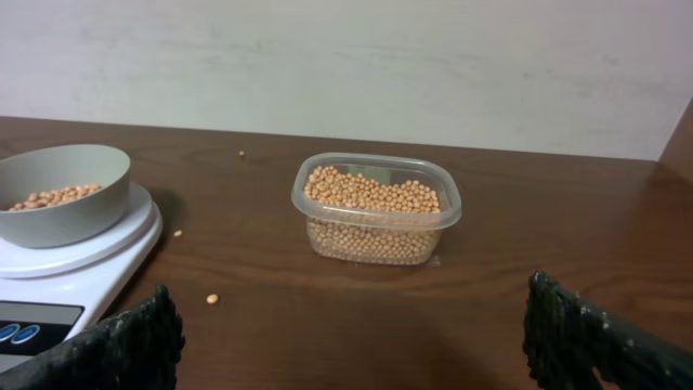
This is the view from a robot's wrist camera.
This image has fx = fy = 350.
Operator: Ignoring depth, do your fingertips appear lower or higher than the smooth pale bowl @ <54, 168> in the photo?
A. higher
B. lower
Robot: B. lower
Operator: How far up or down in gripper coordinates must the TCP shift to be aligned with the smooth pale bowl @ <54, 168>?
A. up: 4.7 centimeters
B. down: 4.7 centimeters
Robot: B. down: 4.7 centimeters
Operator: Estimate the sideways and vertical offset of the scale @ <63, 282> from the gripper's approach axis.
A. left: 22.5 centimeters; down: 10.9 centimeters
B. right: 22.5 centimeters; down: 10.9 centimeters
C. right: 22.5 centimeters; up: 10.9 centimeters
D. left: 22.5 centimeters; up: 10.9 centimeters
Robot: A. left: 22.5 centimeters; down: 10.9 centimeters
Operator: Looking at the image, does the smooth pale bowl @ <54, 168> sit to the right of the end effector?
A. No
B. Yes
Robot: A. No
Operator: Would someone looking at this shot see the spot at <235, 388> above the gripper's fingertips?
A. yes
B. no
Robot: B. no
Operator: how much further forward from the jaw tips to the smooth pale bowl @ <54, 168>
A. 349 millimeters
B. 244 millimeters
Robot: B. 244 millimeters
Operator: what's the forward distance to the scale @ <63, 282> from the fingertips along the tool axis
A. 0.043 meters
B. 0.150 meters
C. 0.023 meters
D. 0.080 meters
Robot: B. 0.150 meters
